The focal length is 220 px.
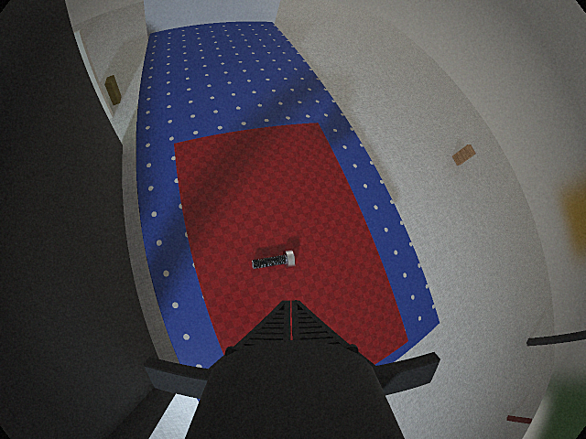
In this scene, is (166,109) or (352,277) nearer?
(352,277)

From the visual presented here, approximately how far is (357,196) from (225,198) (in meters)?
0.263

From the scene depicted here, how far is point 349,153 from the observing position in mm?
488

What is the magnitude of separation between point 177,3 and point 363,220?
95.8cm

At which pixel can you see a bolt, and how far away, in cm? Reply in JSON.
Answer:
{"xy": [276, 261], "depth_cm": 34.1}

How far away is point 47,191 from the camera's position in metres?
0.313

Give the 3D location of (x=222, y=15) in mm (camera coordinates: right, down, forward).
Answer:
(-277, -798, 578)

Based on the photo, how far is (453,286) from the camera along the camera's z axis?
122.7 centimetres

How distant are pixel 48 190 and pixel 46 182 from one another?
0.077 ft

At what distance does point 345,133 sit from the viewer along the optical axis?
510mm

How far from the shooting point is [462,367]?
1.033m

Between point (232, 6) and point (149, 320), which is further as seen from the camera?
point (149, 320)

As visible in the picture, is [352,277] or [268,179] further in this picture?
[268,179]

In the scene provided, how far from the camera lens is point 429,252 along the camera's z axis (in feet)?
4.127

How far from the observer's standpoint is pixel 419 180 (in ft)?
4.792

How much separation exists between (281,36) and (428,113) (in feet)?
6.658

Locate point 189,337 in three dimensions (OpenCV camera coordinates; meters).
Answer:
(-0.159, 0.181, 0.285)

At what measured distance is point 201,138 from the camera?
1.331ft
